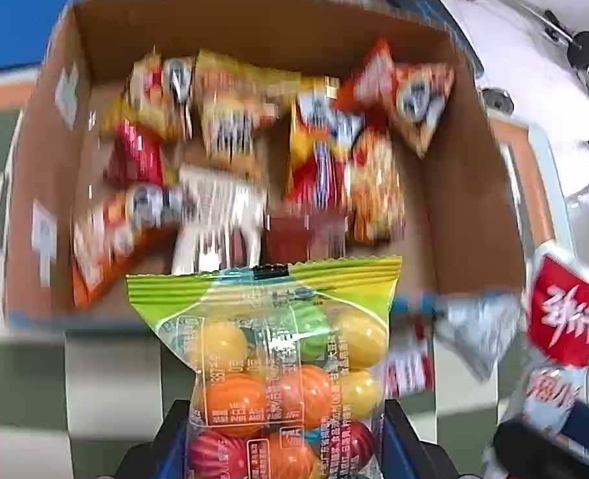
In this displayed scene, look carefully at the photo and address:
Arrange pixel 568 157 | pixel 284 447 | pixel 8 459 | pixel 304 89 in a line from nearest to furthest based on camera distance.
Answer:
pixel 284 447
pixel 8 459
pixel 304 89
pixel 568 157

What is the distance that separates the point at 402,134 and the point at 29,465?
1.394 ft

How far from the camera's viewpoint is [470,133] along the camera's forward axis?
32.2 cm

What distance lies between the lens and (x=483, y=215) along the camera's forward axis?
311 millimetres

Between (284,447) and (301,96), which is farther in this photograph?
(301,96)

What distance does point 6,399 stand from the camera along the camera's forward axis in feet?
0.823

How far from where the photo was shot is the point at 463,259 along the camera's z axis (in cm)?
33.2

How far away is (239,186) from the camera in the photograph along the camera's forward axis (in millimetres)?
315

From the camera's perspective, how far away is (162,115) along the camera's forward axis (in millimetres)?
314

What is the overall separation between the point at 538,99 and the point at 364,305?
7.647 feet

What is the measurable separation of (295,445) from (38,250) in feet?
0.704

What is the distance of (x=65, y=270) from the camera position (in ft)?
0.874

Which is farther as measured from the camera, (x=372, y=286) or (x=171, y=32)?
(x=171, y=32)

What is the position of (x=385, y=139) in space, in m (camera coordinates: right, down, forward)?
(0.083, -0.093, 0.355)

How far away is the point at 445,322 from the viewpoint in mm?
363

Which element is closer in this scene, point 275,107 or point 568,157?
point 275,107

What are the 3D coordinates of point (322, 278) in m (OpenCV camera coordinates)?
(0.008, 0.012, 0.121)

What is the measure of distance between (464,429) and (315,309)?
12.86 inches

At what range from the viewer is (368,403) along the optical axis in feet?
0.346

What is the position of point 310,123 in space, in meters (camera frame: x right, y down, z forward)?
(0.014, -0.099, 0.337)

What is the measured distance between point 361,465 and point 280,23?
13.19 inches

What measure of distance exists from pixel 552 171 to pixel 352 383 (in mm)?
528

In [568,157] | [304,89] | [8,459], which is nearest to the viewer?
[8,459]
